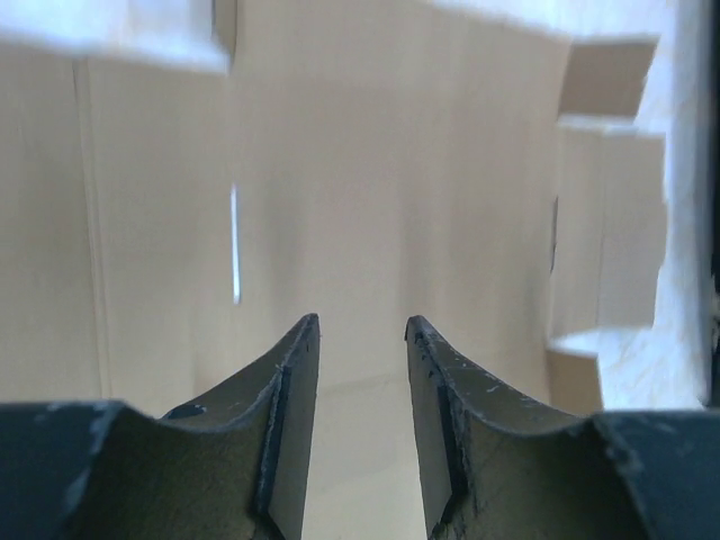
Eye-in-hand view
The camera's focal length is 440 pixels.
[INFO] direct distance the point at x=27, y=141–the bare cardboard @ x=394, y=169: 0.19 m.
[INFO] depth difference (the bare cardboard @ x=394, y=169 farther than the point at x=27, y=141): 0.09 m.
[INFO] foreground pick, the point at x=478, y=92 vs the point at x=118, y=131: The point at x=118, y=131.
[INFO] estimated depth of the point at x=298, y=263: 0.25 m.
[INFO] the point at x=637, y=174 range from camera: 0.41 m.
